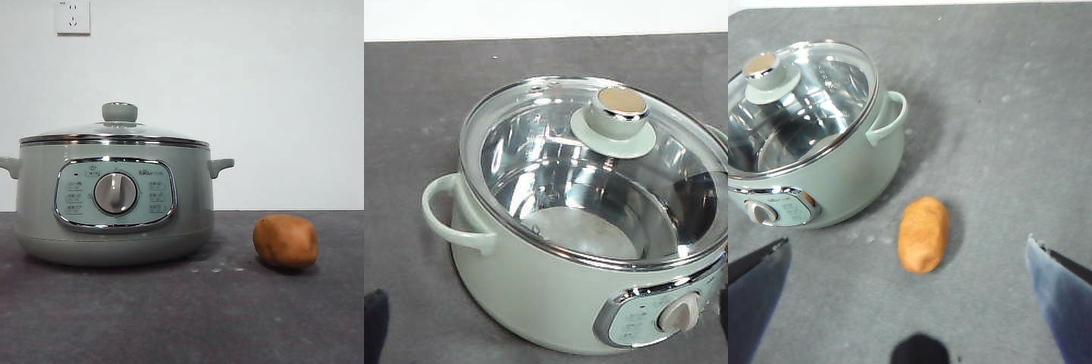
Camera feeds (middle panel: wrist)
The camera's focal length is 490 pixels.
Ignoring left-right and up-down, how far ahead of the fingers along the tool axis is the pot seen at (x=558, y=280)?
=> Approx. 18.9 cm.
